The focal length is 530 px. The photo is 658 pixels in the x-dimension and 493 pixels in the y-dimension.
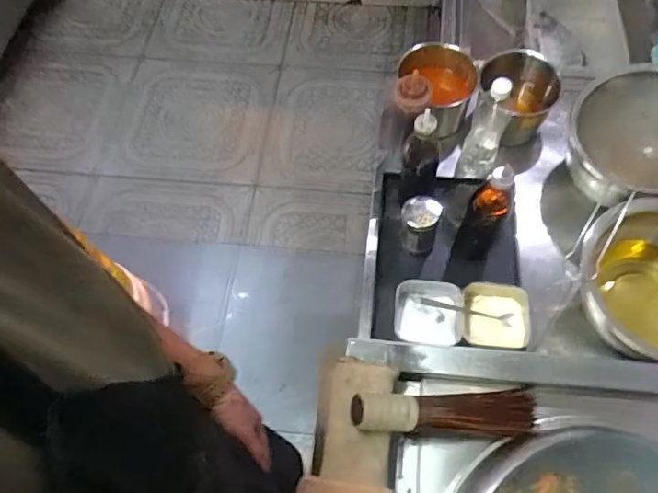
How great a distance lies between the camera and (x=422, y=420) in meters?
0.707

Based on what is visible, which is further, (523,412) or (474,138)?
(474,138)

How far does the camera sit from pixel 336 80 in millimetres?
2037

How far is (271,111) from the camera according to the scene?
80.66 inches

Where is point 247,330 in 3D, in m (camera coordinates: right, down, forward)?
(-0.254, 0.263, 1.668)

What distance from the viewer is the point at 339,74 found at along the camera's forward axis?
204.3cm

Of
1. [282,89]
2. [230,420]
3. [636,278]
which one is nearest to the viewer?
[230,420]

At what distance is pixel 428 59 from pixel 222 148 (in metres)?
1.169

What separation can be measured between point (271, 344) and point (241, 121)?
0.898 m

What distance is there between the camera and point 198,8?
2091 mm

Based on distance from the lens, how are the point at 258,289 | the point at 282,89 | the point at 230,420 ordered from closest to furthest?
the point at 230,420, the point at 258,289, the point at 282,89

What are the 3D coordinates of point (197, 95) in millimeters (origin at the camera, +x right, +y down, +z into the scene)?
(-510, -590, 2089)

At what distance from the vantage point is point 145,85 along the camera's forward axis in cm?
206.9

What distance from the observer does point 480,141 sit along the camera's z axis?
0.940m

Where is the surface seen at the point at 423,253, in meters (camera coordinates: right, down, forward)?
(0.165, 0.012, 0.906)

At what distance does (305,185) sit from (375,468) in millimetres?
1318

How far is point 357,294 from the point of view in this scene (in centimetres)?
171.1

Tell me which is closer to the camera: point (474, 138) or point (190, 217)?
point (474, 138)

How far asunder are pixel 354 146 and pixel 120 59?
3.240 feet

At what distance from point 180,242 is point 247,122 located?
22.27 inches

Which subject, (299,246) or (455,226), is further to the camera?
(299,246)

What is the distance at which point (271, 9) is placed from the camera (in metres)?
2.126

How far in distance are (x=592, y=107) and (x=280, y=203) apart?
3.684ft
